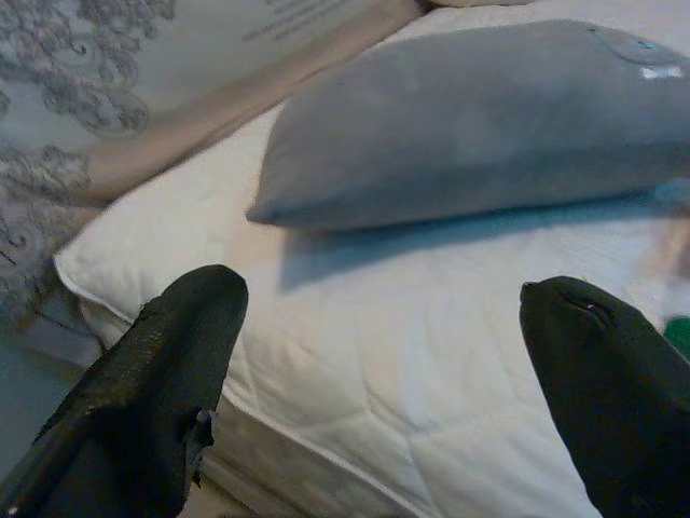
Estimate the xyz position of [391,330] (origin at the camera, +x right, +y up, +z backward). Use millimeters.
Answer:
(37, -58, -372)

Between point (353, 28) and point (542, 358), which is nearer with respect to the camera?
point (542, 358)

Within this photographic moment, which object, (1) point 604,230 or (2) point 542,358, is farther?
(1) point 604,230

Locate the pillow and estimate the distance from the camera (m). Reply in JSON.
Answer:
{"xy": [474, 120], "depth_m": 0.358}

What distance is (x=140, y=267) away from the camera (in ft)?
1.76

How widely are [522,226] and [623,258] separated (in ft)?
0.29

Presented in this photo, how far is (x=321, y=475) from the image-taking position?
41.9cm

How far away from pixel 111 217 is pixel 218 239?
0.21 m

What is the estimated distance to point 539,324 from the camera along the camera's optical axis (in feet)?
0.31

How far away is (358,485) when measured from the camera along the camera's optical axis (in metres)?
0.38

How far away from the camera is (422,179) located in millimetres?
373

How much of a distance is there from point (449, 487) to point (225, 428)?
305 millimetres

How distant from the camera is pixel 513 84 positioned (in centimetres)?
35.6

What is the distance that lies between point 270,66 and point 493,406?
2.567 feet

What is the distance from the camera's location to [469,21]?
1.04 meters

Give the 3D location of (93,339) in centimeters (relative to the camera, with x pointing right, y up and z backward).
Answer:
(-38.9, -11.8, -67.7)

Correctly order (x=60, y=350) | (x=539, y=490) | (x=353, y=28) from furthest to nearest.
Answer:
1. (x=353, y=28)
2. (x=60, y=350)
3. (x=539, y=490)

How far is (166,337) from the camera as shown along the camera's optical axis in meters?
0.07
